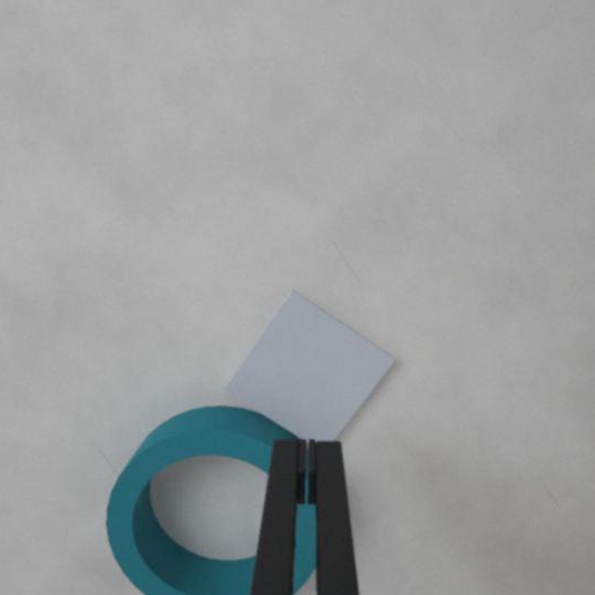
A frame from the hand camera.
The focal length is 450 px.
Operator: Work out how far point column 494, row 343 is from the camera's viewpoint. Roughly is fine.
Robot: 21 centimetres
Operator: Work out how far the tile at column 309, row 370 is from the camera's viewpoint. Roughly is fine.
Robot: 21 centimetres
Operator: Work out how far point column 540, row 321 is from the camera's viewpoint. Roughly is fine.
Robot: 21 centimetres
Operator: Work out how far point column 182, row 303 is from the camera's viewpoint. Roughly is fine.
Robot: 21 centimetres
Operator: Work out how far point column 554, row 64 is from the camera's viewpoint. Roughly is fine.
Robot: 18 centimetres
Operator: Work out how far point column 363, row 514 is from the camera's viewpoint. Roughly is fine.
Robot: 23 centimetres
Operator: Checking: how far is point column 86, row 185 from my camera right now? Roughly is fine.
Robot: 20 centimetres
